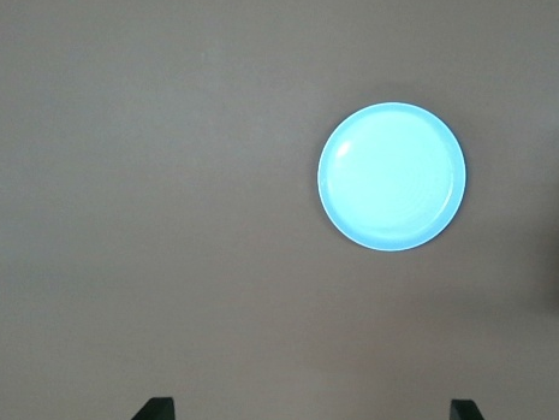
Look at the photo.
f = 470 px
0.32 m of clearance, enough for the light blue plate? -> yes
